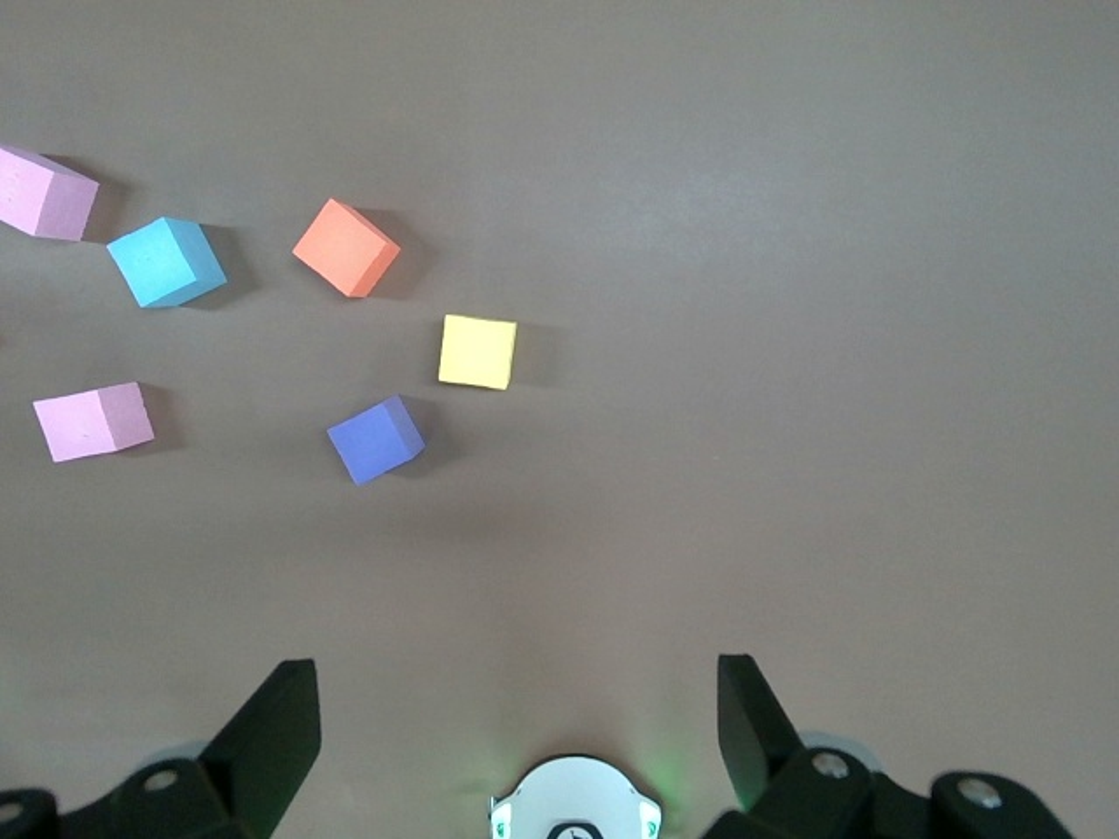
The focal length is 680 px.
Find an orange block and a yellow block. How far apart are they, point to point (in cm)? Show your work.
Orange block: pixel (343, 245), depth ≈ 59.6 cm
Yellow block: pixel (476, 357), depth ≈ 61.0 cm
Difference across the image ≈ 15.2 cm
Depth difference = 61.0 - 59.6 = 1.4 cm
Total distance = √(difference across the image² + depth difference²) = √(15.2² + 1.4²) = 15.3 cm
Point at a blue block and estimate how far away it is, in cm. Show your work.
Position in the image: (168, 266)
Edges: (129, 282), (207, 243)
Apparent size = √((207 - 129)² + (282 - 243)²) = 87 px
True size ≈ 7.6 cm
Depth = focal length · true size / apparent size = 680 · 7.6 / 87 = 59.4 cm
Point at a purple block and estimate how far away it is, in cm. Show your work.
Position in the image: (44, 196)
Edges: (27, 233), (51, 162)
Apparent size = √((51 - 27)² + (233 - 162)²) = 75 px
True size ≈ 6.6 cm
Depth = focal length · true size / apparent size = 680 · 6.6 / 75 = 59.8 cm
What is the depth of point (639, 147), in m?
0.63
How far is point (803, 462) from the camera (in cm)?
68.5
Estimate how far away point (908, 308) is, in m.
0.66
